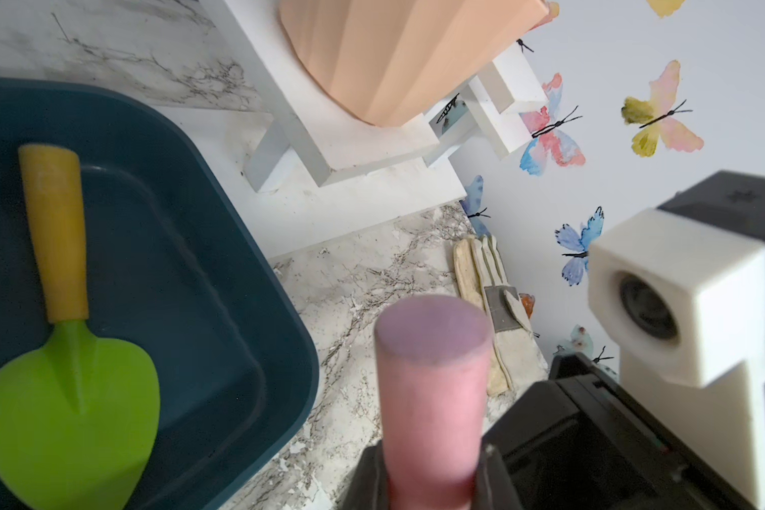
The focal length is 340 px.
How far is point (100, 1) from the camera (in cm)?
30.4
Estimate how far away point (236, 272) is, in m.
0.257
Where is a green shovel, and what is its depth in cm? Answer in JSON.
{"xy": [69, 402], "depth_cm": 19.5}
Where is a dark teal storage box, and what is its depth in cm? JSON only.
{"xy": [187, 295], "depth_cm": 26.2}
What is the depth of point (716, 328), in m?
0.061
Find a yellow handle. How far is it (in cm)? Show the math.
Position in the image: (49, 165)
Edges: (46, 145), (72, 319)
Span in pixels = √((72 − 46)² + (319 − 145)²) = 176 px
Actual span ≈ 9.9 cm
Distance from the camera = focal length × actual span ÷ span in pixels = 340 × 9.9 ÷ 176 = 19.1 cm
